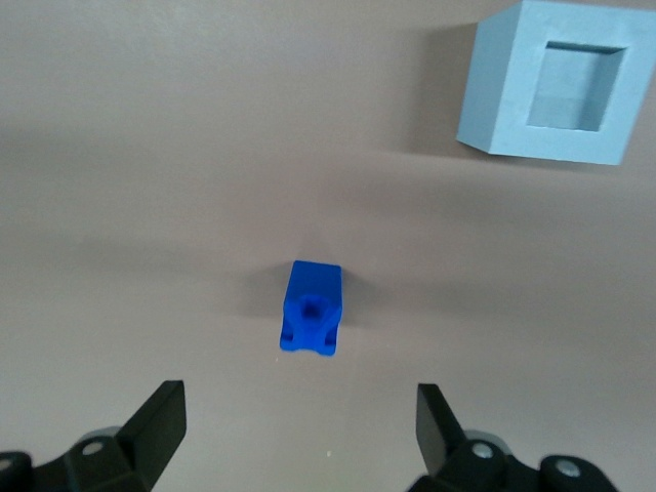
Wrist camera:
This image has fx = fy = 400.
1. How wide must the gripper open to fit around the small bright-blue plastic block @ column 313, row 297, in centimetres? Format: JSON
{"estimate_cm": 4.4}
